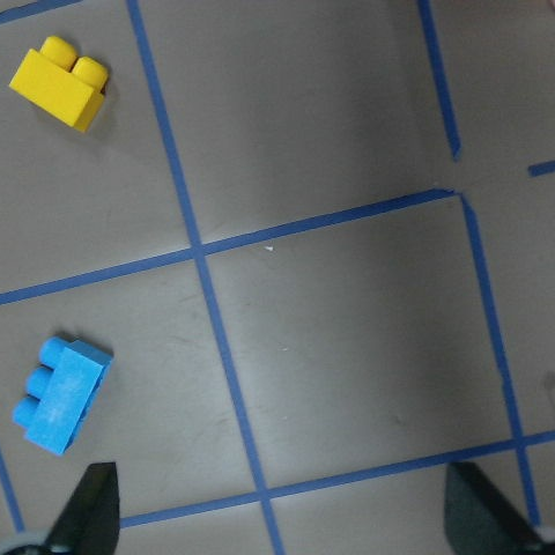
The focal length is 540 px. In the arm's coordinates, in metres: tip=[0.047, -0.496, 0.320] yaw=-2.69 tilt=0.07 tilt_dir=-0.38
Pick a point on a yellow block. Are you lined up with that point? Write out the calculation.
Yellow block: at (69, 95)
Spot straight below the gripper: (276, 319)
Error right in the picture ≈ -0.167 m
Error up in the picture ≈ 0.196 m
Picture right, in the arm's axes = (cos(yaw), sin(yaw)) = (cos(-2.69), sin(-2.69)) = (-0.900, -0.436)
Picture up, in the arm's axes = (-sin(yaw), cos(yaw)) = (0.436, -0.900)
Move = error right × picture right + error up × picture up = -0.167 × (-0.900, -0.436) + 0.196 × (0.436, -0.900) = (0.236, -0.104) m
Target = tip + move = (0.047, -0.496) + (0.236, -0.104) = (0.283, -0.600) m
Length of the move = √(0.236² + (-0.104)²) = 0.258 m
Lined up (within 0.02 m)? 0.258 ≥ 0.02, so no
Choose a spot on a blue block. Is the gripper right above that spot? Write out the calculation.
Blue block: at (61, 387)
Spot straight below the gripper: (276, 319)
Error right in the picture ≈ -0.189 m
Error up in the picture ≈ -0.053 m
Picture right, in the arm's axes = (cos(yaw), sin(yaw)) = (cos(-2.69), sin(-2.69)) = (-0.900, -0.436)
Picture up, in the arm's axes = (-sin(yaw), cos(yaw)) = (0.436, -0.900)
Move = error right × picture right + error up × picture up = -0.189 × (-0.900, -0.436) + (-0.053) × (0.436, -0.900) = (0.147, 0.130) m
Target = tip + move = (0.047, -0.496) + (0.147, 0.130) = (0.194, -0.366) m
Length of the move = √(0.147² + 0.130²) = 0.196 m
Lined up (within 0.02 m)? 0.196 ≥ 0.02, so no
